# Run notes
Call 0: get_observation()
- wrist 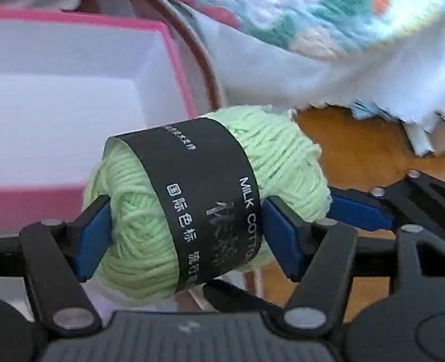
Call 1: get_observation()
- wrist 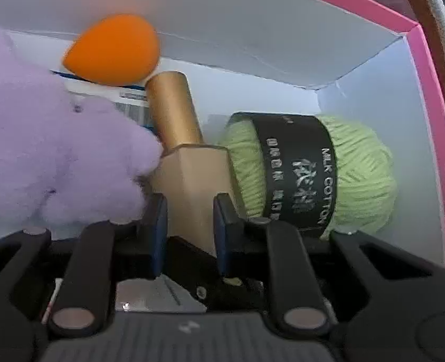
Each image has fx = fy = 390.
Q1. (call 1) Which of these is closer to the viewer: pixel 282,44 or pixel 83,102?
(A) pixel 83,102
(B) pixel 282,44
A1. A

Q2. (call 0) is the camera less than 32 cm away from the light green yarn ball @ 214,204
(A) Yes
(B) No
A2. A

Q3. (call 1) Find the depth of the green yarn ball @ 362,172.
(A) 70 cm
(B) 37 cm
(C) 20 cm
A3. C

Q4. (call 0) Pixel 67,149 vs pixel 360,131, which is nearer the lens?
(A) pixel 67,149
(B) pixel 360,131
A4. A

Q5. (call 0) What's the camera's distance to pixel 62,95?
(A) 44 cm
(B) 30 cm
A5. A

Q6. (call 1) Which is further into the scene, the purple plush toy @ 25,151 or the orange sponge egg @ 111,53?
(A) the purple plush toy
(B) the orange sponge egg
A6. B

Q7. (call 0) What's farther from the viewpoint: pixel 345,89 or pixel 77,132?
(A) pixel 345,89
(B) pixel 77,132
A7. A

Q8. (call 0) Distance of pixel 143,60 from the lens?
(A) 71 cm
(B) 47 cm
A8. B

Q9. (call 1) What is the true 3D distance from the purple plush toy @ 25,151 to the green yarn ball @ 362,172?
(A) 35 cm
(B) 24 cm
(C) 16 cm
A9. C

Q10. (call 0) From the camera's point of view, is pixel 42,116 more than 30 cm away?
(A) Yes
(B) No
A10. A

